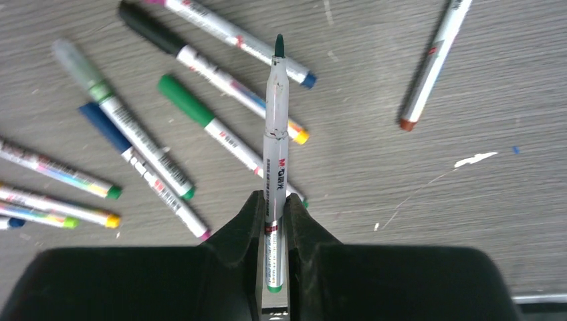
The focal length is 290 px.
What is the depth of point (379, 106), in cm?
19.8
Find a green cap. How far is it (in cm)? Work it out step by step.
Location: (172, 89)
Opposite edges: (160, 78), (208, 122)
Span in the image = √((208 − 160)² + (122 − 78)²) = 65 px
Real span ≈ 4.1 cm
Distance = focal length × real span ÷ span in the image = 290 × 4.1 ÷ 65 = 18.3 cm
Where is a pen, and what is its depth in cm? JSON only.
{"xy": [79, 67], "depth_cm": 19.5}
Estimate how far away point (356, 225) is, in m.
0.247
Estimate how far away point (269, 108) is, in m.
0.114
